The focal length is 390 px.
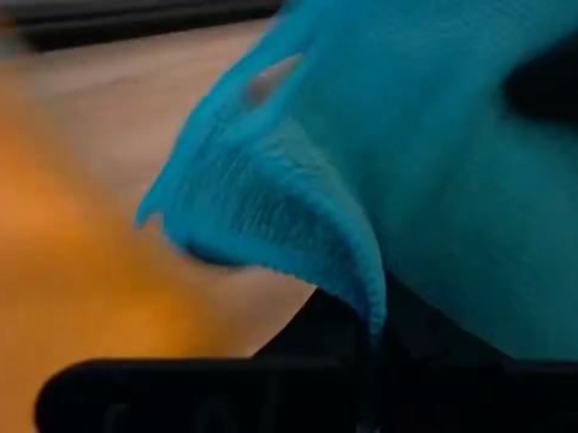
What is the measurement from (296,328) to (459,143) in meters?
0.08

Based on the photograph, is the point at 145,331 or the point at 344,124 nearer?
the point at 344,124

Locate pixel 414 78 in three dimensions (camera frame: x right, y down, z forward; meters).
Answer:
(0.036, -0.039, 0.107)

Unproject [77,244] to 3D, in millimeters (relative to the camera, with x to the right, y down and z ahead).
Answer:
(-119, 16, 231)

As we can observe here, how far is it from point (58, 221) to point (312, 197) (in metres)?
0.20

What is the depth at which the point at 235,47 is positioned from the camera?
36.5 cm

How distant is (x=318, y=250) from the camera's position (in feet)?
0.29

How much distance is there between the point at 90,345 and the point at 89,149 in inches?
4.96

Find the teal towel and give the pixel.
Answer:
[371, 298]

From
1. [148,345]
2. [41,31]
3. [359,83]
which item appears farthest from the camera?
[41,31]

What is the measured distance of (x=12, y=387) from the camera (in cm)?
19.1

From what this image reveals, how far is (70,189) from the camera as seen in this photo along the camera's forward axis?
0.25 m

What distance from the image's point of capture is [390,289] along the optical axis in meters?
0.09

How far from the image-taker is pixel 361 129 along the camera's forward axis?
0.11 metres

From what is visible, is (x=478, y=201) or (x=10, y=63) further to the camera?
(x=10, y=63)

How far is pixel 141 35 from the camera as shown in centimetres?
33.0

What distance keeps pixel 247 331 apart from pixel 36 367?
0.11 metres

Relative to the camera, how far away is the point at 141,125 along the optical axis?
289 mm
